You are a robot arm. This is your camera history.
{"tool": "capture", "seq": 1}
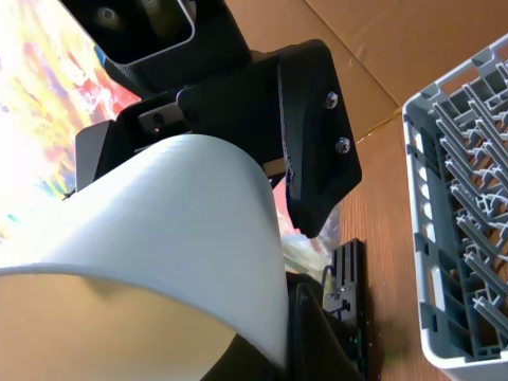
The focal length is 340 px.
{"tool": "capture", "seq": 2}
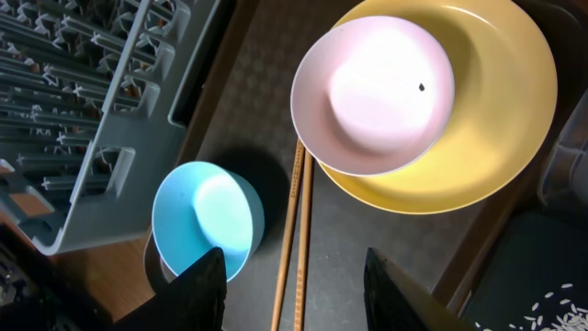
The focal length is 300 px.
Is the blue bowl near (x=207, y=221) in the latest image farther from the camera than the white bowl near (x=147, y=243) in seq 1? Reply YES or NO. YES
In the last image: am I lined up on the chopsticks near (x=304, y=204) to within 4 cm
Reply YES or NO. NO
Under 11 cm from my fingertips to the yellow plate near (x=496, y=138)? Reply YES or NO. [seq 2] NO
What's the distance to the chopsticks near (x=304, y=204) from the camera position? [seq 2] 28.6 cm
